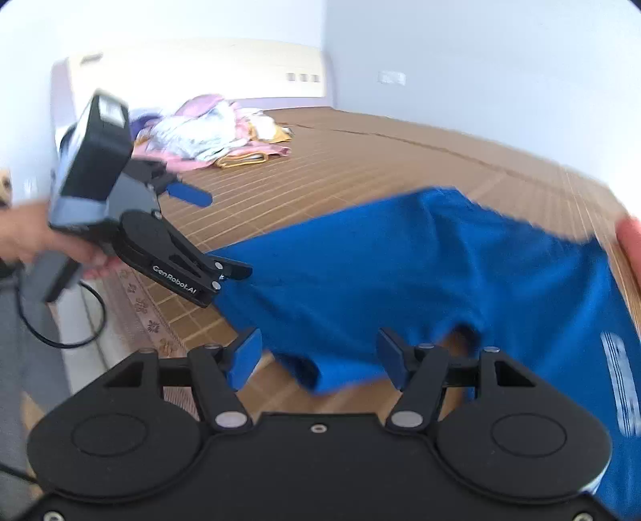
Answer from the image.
From the viewpoint of this photo, point x=442, y=278 is 24.4 centimeters away.
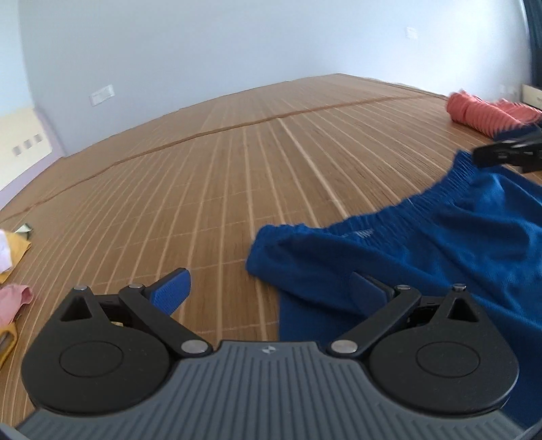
From the viewpoint of this photo, point x=357, y=228 is 20.4 centimeters away.
